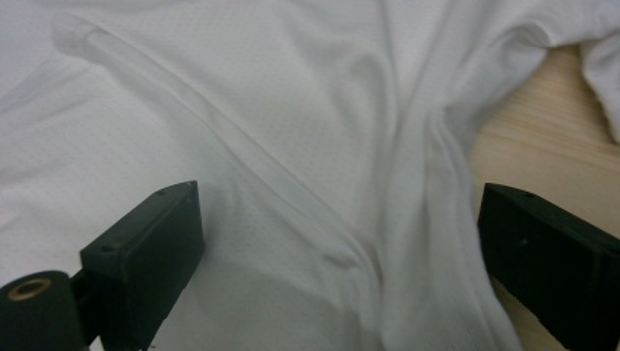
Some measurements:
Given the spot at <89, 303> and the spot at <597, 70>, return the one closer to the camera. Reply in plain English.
The closer one is the spot at <89, 303>.
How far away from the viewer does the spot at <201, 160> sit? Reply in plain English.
10 cm, roughly.
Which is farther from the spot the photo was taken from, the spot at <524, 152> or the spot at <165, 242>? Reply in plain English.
Farther: the spot at <524, 152>
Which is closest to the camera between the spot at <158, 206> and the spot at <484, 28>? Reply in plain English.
The spot at <158, 206> sits closer.
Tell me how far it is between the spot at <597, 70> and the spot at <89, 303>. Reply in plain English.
Just about 17 cm.
